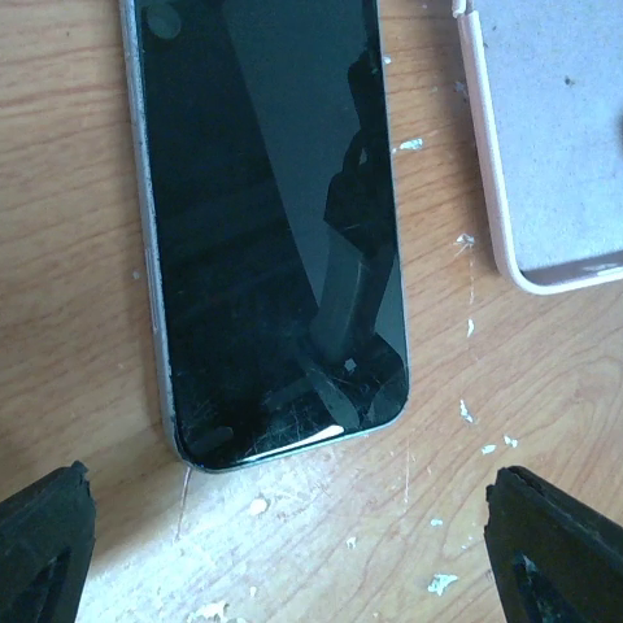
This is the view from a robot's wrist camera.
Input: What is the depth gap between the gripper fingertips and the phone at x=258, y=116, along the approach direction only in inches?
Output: About 2.4 inches, forward only.
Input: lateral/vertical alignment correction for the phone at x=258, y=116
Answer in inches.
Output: Approximately 0.3 inches left and 2.5 inches up.
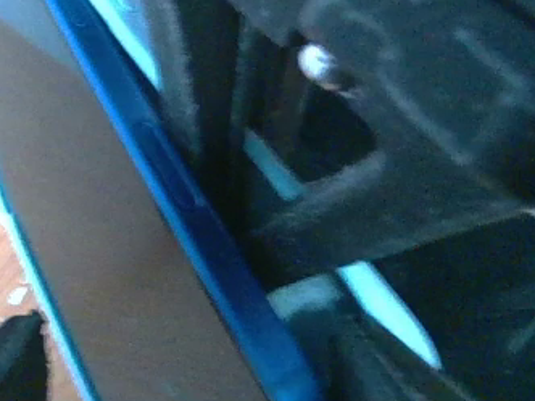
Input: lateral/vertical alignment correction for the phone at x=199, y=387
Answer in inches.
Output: Approximately 0.1 inches right and 0.3 inches down.
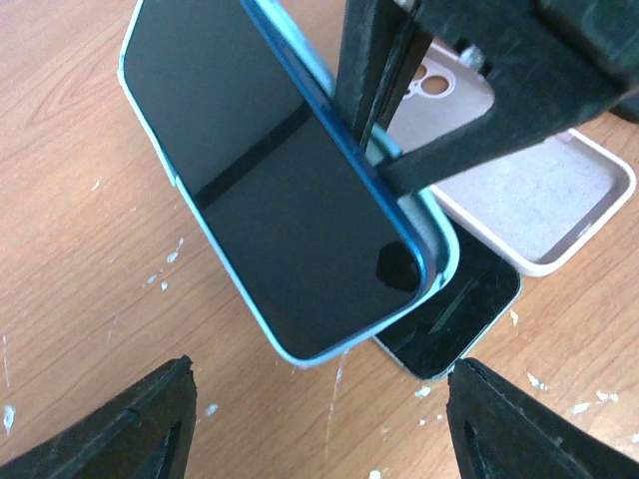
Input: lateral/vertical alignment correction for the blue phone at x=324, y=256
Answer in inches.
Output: Approximately 0.0 inches right and 0.7 inches up.
